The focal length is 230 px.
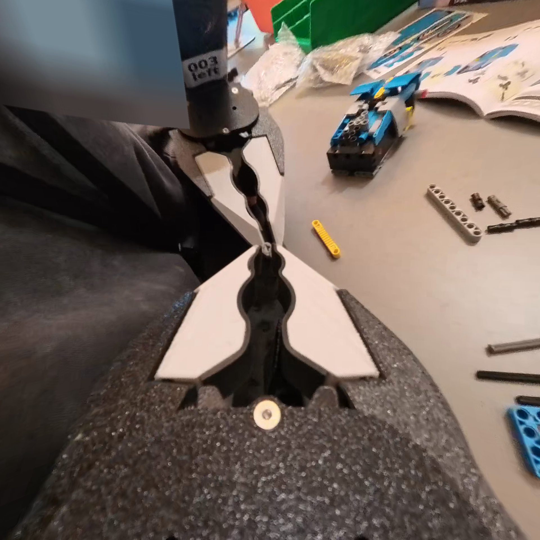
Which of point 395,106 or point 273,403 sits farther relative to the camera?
point 395,106

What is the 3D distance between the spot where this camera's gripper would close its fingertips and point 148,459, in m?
0.122

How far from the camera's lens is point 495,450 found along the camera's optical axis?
0.408 ft

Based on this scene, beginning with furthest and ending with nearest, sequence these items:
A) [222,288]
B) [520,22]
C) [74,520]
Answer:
[520,22] > [222,288] > [74,520]

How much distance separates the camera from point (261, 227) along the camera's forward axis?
174 mm

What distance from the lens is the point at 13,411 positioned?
0.090 metres

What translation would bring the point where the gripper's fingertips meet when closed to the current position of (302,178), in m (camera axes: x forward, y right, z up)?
(0.169, 0.046, 0.115)

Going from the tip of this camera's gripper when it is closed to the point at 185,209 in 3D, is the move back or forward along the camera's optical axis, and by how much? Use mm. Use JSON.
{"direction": "forward", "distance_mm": 111}

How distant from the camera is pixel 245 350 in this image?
0.232 ft

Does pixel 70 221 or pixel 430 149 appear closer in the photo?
pixel 70 221

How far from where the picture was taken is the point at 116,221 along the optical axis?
182 millimetres

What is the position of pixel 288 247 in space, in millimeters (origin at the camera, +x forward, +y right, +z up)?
(264, 22, 27)

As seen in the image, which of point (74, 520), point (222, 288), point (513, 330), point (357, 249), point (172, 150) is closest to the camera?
point (74, 520)

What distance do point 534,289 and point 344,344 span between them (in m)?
0.175

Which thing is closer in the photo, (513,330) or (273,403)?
(273,403)

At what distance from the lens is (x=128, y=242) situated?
0.189 meters

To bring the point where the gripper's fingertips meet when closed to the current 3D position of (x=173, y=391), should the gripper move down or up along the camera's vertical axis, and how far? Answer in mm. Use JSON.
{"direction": "down", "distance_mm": 47}

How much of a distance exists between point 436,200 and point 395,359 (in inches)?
8.21

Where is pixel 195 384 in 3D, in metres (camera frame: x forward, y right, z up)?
(0.062, -0.020, -0.031)

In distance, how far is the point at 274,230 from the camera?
6.89 inches

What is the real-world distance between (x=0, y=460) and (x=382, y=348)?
157 millimetres

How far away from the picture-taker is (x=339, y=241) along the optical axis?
240mm

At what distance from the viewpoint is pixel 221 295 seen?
9.3 centimetres

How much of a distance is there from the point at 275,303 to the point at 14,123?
0.652ft

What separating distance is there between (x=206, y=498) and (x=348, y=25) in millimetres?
689

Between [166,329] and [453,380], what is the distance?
0.176 meters

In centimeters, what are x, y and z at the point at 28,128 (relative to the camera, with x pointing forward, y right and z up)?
(12.5, -13.4, 7.8)
